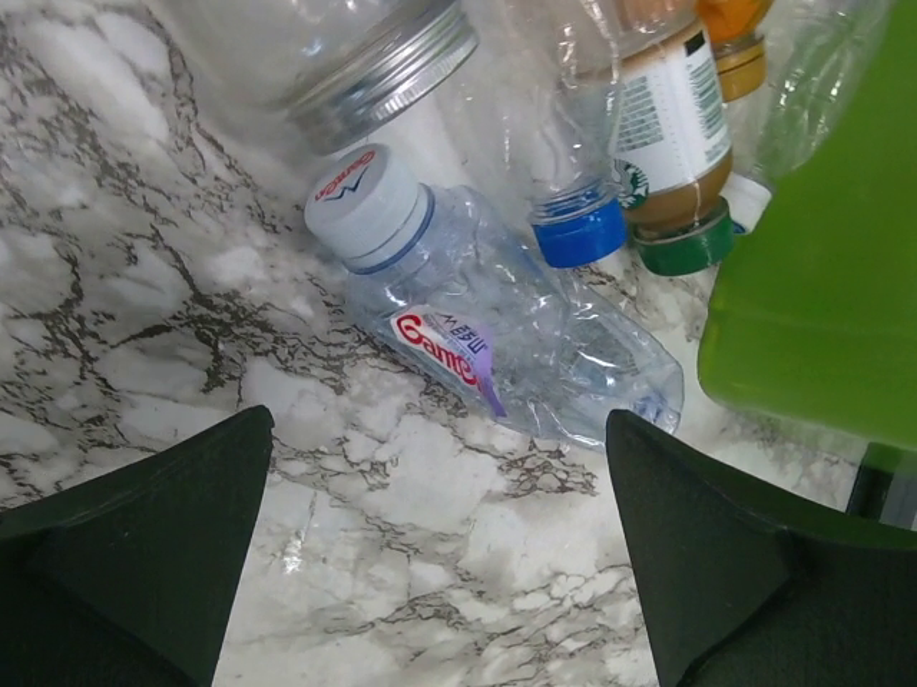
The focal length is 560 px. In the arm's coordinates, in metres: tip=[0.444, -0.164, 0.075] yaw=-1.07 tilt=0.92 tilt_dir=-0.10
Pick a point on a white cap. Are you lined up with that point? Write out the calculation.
White cap: pixel (367, 206)
Where the gripper would land if lowered vertically: (345, 384)
Error right in the picture ≈ -0.013 m (measured in the arm's xy plane; from this camera angle, the point appears right of the landing spot)
Error up in the picture ≈ 0.056 m
Picture right, in the arm's axes = (cos(yaw), sin(yaw)) = (cos(-1.07), sin(-1.07)) = (0.480, -0.877)
Picture up, in the arm's axes = (-sin(yaw), cos(yaw)) = (0.877, 0.480)
Move = error right × picture right + error up × picture up = -0.013 × (0.480, -0.877) + 0.056 × (0.877, 0.480) = (0.043, 0.038) m
Goal = tip + move = (0.444, -0.164) + (0.043, 0.038) = (0.487, -0.126) m
Length of the move = √(0.043² + 0.038²) = 0.057 m
Lined up (within 0.02 m)? 0.057 ≥ 0.02, so no
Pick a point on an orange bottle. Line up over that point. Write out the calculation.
Orange bottle: pixel (740, 39)
Where the gripper would land if lowered vertically: (345, 384)
Error right in the picture ≈ 0.152 m
Error up in the picture ≈ 0.131 m
Picture right, in the arm's axes = (cos(yaw), sin(yaw)) = (cos(-1.07), sin(-1.07)) = (0.480, -0.877)
Picture up, in the arm's axes = (-sin(yaw), cos(yaw)) = (0.877, 0.480)
Move = error right × picture right + error up × picture up = 0.152 × (0.480, -0.877) + 0.131 × (0.877, 0.480) = (0.188, -0.070) m
Goal = tip + move = (0.444, -0.164) + (0.188, -0.070) = (0.632, -0.234) m
Length of the move = √(0.188² + (-0.070)²) = 0.201 m
Lined up before the move (within 0.02 m)? 0.201 ≥ 0.02, so no
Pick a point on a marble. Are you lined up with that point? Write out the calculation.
Marble: pixel (437, 547)
Where the gripper would land if lowered vertically: (345, 384)
Error right in the picture ≈ 0.039 m
Error up in the picture ≈ -0.073 m
Picture right, in the arm's axes = (cos(yaw), sin(yaw)) = (cos(-1.07), sin(-1.07)) = (0.480, -0.877)
Picture up, in the arm's axes = (-sin(yaw), cos(yaw)) = (0.877, 0.480)
Move = error right × picture right + error up × picture up = 0.039 × (0.480, -0.877) + (-0.073) × (0.877, 0.480) = (-0.045, -0.069) m
Goal = tip + move = (0.444, -0.164) + (-0.045, -0.069) = (0.399, -0.233) m
Length of the move = √((-0.045)² + (-0.069)²) = 0.082 m
Lined up (within 0.02 m)? 0.082 ≥ 0.02, so no
